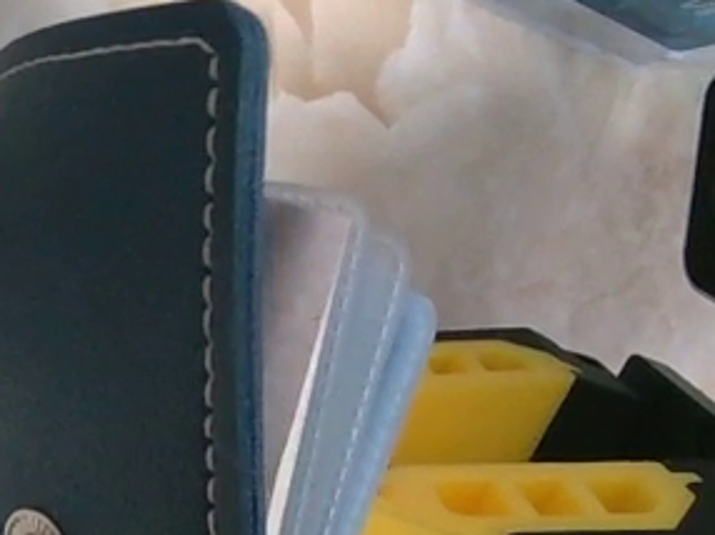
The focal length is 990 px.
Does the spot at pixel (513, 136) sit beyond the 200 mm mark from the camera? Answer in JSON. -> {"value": true}
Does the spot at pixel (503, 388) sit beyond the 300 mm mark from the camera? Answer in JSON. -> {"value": false}
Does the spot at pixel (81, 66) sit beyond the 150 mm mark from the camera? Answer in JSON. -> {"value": false}
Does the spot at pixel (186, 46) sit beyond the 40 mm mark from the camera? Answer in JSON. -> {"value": true}
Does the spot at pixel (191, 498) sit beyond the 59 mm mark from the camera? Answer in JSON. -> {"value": true}
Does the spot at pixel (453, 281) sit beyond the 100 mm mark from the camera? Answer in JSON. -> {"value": true}
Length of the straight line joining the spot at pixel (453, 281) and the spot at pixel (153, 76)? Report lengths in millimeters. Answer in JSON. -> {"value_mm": 150}
